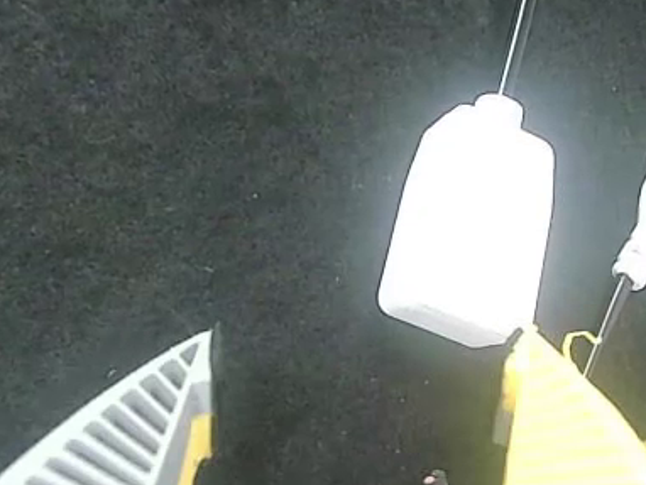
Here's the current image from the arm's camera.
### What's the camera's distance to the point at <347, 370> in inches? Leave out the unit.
6.6

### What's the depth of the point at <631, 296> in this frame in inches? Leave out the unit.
8.0

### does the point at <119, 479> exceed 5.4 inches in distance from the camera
no

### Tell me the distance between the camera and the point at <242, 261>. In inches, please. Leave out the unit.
6.5

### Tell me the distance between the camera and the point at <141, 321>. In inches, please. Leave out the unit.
6.1

